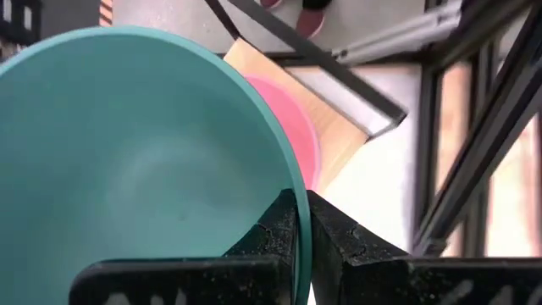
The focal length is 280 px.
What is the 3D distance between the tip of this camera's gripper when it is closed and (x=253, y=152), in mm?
36

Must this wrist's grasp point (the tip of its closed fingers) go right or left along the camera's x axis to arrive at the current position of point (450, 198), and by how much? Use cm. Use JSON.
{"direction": "right", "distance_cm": 14.1}

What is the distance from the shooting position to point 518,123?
0.557ft

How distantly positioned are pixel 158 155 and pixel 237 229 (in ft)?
0.193

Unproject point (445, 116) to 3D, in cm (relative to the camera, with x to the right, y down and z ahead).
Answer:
(20.4, -4.7, 32.4)

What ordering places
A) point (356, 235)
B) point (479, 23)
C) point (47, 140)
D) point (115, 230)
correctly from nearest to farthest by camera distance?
point (356, 235) < point (47, 140) < point (115, 230) < point (479, 23)

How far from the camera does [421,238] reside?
0.303 m

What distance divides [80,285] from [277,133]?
0.206 feet

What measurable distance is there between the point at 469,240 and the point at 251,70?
323 millimetres

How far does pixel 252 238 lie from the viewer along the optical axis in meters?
0.067

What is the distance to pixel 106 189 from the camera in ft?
0.487

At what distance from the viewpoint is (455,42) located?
10.00 inches

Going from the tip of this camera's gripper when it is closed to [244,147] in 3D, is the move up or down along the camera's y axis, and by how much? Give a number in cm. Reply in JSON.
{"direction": "up", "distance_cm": 2.3}

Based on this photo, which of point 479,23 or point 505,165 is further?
point 505,165

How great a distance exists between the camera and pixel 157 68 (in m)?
0.118

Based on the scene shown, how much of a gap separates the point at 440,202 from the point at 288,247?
0.240 meters

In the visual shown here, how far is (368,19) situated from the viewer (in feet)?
1.169

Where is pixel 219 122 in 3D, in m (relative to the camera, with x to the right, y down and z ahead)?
(-0.026, -0.016, 0.134)

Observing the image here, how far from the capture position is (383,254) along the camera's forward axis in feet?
0.194

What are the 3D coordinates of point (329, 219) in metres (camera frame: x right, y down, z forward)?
(0.016, 0.018, 0.078)

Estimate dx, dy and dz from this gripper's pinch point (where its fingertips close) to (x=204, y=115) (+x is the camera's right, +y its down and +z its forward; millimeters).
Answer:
(-44, -39, 25)

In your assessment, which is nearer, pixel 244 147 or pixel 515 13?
pixel 244 147

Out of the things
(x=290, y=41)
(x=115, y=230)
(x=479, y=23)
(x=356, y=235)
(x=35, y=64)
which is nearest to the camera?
(x=356, y=235)

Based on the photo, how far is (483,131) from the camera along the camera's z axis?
0.188 meters

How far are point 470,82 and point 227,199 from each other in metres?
0.329

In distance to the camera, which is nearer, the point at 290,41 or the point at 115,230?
the point at 115,230

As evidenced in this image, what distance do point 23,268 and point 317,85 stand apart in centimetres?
33.0
